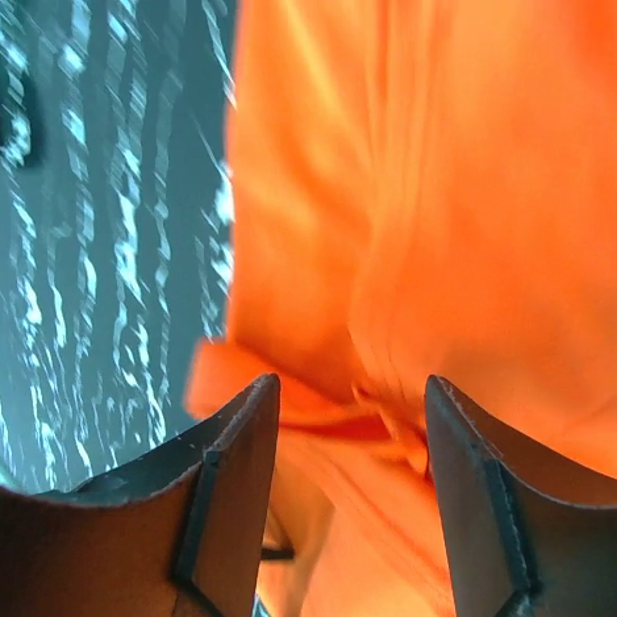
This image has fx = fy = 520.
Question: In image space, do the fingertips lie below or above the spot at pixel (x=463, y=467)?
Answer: Above

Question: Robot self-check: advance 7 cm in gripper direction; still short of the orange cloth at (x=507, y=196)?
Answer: Nope

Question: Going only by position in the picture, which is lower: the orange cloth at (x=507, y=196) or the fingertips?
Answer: The fingertips

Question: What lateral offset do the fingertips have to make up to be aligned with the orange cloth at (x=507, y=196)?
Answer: 4.6 cm right

